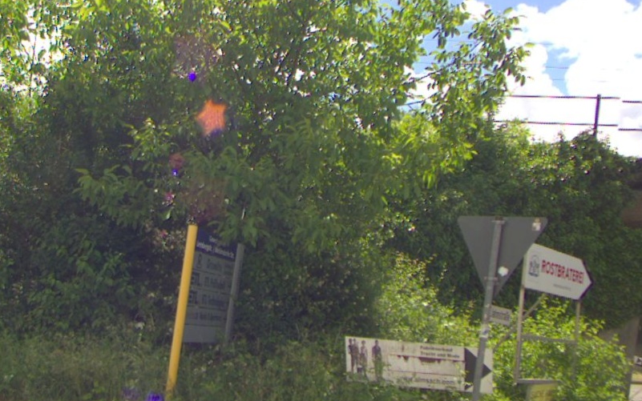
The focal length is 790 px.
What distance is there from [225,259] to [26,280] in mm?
2938

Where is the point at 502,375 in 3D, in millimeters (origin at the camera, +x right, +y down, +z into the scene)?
(1928, 1859, 9112)

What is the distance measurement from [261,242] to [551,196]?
761cm

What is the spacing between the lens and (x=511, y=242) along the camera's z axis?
25.1 ft

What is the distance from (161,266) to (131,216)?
95cm

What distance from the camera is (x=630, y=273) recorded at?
53.1ft

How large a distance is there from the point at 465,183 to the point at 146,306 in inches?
310

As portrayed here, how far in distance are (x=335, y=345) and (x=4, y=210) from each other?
15.0 ft

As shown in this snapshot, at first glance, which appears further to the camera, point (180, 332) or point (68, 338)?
point (68, 338)

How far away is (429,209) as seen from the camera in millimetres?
14063

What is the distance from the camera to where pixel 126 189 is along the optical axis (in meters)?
8.25

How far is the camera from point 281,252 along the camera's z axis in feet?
29.8

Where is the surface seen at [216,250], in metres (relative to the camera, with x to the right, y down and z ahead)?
(-1.04, 0.48, 7.83)

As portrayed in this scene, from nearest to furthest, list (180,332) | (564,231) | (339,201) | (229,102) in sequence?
(180,332) < (229,102) < (339,201) < (564,231)

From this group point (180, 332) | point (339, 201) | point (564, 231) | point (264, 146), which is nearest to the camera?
point (180, 332)

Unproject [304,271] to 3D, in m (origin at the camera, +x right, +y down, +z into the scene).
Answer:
(-0.21, 0.79, 9.21)

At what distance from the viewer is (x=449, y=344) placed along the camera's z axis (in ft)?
33.3

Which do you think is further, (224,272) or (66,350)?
(224,272)

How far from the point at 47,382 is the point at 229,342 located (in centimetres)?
206

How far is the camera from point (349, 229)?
9.06 m

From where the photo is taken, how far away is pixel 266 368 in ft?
27.3

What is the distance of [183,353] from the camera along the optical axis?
7205mm

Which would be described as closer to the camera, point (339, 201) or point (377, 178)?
point (377, 178)
